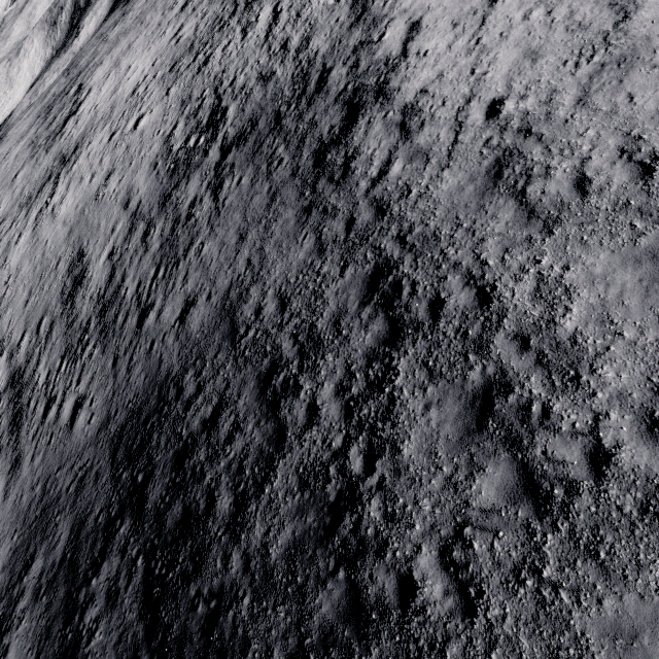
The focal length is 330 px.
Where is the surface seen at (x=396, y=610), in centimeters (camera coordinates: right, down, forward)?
(126, 526, 618)

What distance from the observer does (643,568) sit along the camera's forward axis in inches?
191

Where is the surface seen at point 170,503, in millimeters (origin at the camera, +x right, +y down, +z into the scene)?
(-4990, 5443, 10336)

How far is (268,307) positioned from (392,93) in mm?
8822

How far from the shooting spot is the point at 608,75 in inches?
323

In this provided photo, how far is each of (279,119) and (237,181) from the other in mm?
3329

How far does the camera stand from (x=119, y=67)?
31.5 meters

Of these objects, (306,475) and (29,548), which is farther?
(29,548)

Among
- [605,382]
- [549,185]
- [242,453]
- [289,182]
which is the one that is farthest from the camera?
[289,182]

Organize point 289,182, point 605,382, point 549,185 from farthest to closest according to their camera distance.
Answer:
point 289,182 → point 549,185 → point 605,382

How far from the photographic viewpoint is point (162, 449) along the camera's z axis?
11344mm

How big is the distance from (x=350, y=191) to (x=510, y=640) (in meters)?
11.2

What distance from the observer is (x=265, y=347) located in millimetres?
10266

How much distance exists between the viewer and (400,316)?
8328 millimetres

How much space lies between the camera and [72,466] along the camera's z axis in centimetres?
1418

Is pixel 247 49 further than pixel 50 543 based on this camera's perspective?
Yes

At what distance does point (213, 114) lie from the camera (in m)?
18.0

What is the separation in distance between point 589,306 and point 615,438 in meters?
2.45

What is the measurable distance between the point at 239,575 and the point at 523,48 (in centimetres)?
1663

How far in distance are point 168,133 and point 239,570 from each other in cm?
2263

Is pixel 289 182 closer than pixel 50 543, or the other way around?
pixel 289 182

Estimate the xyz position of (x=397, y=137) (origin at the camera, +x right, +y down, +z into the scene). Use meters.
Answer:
(2.23, -6.25, 10.72)

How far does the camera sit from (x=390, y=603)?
6.26 meters
